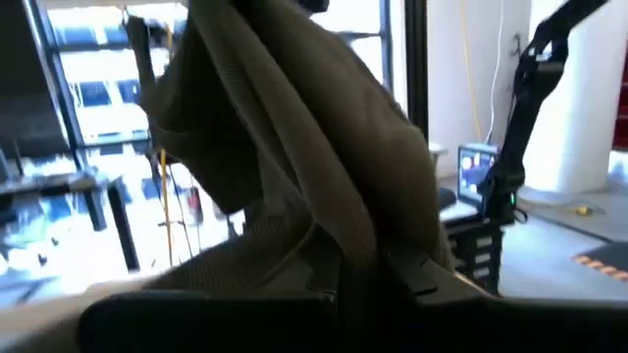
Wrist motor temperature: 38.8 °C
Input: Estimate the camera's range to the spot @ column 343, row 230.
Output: about 3.2 in
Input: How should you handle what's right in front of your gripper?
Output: Grip the fabric firmly by an edge and move it slowly so that it doesn't slip or snag.
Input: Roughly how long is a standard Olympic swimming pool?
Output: An Olympic swimming pool is 50 metres long.
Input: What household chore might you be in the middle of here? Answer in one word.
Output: Laundry
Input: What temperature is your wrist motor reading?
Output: 38.8 °C
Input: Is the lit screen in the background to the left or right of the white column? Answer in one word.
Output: Left
